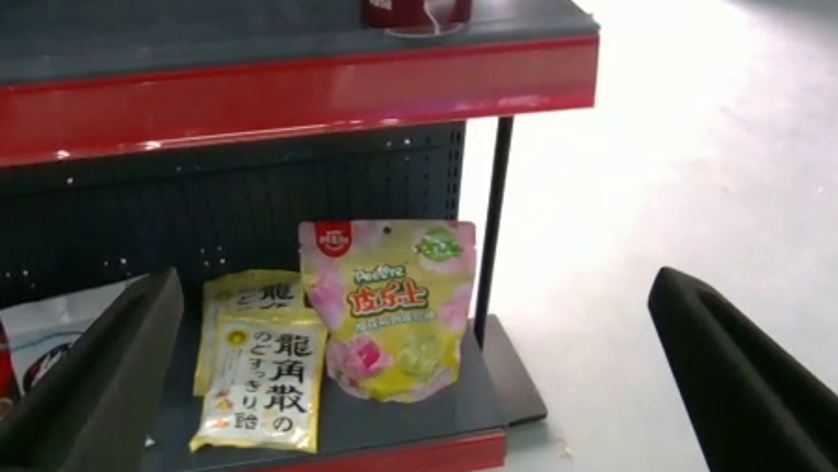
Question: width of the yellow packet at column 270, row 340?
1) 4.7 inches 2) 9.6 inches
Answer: 1

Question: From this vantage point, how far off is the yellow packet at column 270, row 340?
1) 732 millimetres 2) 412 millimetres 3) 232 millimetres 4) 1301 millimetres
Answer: 1

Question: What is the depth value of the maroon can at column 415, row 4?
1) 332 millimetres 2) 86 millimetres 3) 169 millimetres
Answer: 1

